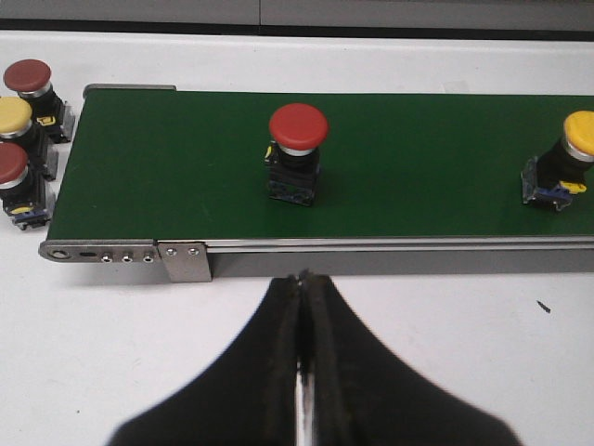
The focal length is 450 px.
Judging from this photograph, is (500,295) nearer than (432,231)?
No

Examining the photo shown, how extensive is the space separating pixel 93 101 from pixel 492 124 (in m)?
0.346

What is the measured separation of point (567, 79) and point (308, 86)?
0.311 m

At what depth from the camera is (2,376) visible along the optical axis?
33.2 centimetres

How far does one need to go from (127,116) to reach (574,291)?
41.2cm

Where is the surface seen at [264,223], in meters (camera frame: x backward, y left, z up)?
(-0.336, 0.024, -0.016)

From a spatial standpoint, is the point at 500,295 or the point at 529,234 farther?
the point at 500,295

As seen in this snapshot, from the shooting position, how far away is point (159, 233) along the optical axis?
1.072ft

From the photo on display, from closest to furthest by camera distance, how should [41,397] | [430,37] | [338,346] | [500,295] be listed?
1. [338,346]
2. [41,397]
3. [500,295]
4. [430,37]

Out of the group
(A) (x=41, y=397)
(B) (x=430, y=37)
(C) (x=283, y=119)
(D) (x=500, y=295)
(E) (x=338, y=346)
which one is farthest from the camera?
(B) (x=430, y=37)

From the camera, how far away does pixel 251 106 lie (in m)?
0.399

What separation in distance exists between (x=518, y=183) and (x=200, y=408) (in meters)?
0.365

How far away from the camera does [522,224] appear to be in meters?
0.349

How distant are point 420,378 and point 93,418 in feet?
1.063

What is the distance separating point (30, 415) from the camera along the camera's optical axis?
0.320 meters

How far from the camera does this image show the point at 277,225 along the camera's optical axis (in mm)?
337

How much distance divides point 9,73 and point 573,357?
522 millimetres

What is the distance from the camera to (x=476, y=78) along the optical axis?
1.759 ft

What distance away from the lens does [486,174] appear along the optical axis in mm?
374

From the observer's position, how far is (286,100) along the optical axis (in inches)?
15.94

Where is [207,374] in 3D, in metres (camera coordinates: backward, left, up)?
(-0.072, 0.014, -0.027)

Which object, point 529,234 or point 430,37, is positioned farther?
point 430,37

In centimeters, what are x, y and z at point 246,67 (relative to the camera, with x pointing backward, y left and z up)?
(-52.2, 5.9, 15.4)
